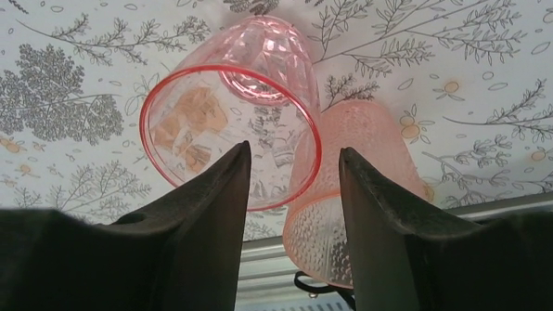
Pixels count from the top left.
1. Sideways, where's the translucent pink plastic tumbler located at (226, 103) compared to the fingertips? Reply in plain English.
That's 2.0 inches to the left.
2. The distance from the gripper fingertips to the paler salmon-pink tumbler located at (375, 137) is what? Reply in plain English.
About 2.7 inches from the paler salmon-pink tumbler located at (375, 137).
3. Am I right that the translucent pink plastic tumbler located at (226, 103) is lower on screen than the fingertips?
No.
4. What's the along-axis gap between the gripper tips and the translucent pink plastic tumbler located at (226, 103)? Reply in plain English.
3.5 inches ahead.
